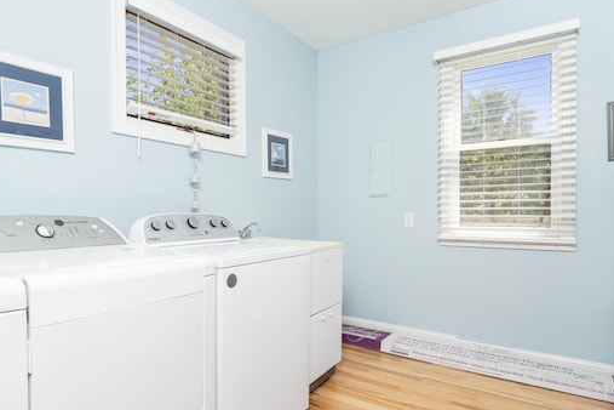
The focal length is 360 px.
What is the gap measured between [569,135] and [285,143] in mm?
1839

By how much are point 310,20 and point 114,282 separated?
2.41 m

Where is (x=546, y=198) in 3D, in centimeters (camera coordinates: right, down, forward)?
(152, -4, 239)

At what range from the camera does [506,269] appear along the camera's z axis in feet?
8.13

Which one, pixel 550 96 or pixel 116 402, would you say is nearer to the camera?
pixel 116 402

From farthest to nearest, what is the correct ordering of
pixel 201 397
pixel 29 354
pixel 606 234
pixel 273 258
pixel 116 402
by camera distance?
pixel 606 234 → pixel 273 258 → pixel 201 397 → pixel 116 402 → pixel 29 354

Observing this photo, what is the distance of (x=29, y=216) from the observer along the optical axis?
1.28 meters

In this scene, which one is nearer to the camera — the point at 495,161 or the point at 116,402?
the point at 116,402

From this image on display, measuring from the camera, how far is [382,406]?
73.9 inches

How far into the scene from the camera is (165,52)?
194 centimetres

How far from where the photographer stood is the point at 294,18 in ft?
8.69

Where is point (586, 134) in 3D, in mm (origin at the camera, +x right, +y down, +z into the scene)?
(1667, -424, 2260)

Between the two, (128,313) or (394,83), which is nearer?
(128,313)

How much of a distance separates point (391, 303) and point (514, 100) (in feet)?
5.50

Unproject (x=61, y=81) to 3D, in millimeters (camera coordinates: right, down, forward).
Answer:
(-1023, -511, 1466)

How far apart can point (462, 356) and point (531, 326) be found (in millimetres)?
470

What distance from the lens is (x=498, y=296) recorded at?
2501 millimetres

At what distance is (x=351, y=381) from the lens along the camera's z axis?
2159 mm

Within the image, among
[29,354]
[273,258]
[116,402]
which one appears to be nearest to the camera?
[29,354]

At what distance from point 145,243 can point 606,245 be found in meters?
2.53

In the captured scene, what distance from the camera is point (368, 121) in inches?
117

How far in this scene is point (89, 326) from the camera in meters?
0.84

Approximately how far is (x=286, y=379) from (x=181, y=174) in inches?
46.6
